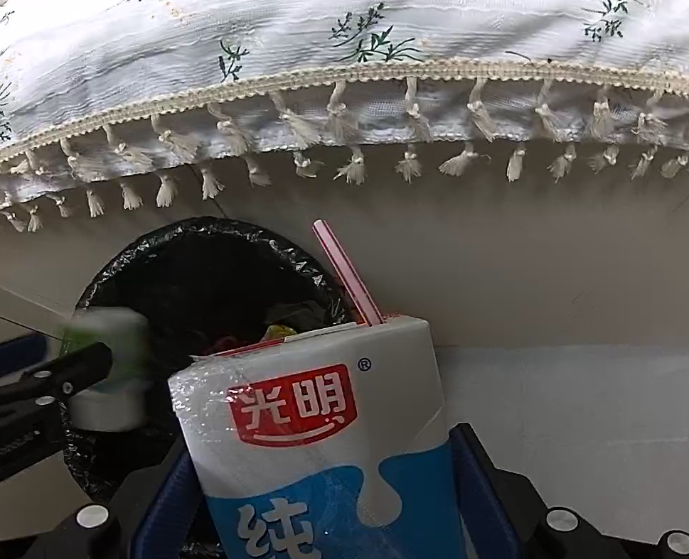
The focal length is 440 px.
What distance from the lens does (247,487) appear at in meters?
0.095

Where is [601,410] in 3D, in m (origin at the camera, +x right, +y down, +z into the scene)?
(0.597, 0.288, 0.854)

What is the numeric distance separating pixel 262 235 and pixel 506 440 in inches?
29.99

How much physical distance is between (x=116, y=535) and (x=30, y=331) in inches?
27.35

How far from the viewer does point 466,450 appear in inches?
3.88

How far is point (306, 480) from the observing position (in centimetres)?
9.7

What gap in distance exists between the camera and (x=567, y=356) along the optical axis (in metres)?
0.906

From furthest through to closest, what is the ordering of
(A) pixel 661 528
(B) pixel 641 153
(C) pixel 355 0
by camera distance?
(A) pixel 661 528
(B) pixel 641 153
(C) pixel 355 0

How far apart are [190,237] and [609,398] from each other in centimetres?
95.3

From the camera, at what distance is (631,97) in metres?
0.161

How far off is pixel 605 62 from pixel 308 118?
0.138 m

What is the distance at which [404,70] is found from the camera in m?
0.168

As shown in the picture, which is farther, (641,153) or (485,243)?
(485,243)

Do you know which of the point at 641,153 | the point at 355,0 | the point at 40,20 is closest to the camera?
the point at 355,0

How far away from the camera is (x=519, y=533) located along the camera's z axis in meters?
0.068

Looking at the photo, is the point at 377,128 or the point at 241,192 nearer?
the point at 377,128

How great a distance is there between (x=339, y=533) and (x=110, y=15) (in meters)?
0.235

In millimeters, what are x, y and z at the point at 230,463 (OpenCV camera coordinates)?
(-27, 44, 95)

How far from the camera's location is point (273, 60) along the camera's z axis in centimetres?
16.8

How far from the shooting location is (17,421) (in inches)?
4.39

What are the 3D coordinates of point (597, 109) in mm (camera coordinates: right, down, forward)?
(118, -82, 170)

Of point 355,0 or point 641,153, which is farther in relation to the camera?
point 641,153

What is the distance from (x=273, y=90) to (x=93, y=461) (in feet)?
1.093
